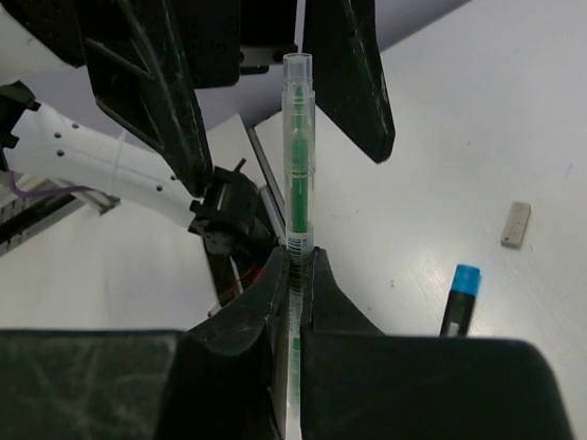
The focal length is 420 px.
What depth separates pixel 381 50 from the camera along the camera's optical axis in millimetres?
759

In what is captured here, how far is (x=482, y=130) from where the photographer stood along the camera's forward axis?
54.6 centimetres

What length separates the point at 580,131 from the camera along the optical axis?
0.487m

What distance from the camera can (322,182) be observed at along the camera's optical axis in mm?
618

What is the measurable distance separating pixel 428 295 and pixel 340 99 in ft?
1.202

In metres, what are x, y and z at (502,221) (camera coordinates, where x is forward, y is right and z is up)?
(0.475, 0.247, -0.002)

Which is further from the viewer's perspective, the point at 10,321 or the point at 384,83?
the point at 10,321

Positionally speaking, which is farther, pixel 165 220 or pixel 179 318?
pixel 165 220

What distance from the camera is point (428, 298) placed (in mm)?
468

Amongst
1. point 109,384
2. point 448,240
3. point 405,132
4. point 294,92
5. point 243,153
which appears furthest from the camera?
point 243,153

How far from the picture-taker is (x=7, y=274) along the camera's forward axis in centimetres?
82.4

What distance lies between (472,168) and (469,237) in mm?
100

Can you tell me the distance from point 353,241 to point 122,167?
29.2cm

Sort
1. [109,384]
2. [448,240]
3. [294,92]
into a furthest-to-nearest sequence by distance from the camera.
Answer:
[448,240], [294,92], [109,384]

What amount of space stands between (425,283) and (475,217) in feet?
0.339

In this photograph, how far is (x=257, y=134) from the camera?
0.734 metres

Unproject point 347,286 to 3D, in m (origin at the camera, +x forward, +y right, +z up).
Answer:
(0.518, 0.068, -0.082)

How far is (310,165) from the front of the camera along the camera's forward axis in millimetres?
125

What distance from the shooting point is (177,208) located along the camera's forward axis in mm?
473

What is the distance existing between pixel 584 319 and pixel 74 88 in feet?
2.482

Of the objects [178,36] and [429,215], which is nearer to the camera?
[178,36]

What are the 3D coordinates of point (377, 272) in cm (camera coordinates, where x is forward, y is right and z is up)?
(51.0, 10.4, -6.4)

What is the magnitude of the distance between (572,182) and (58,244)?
2.776 ft
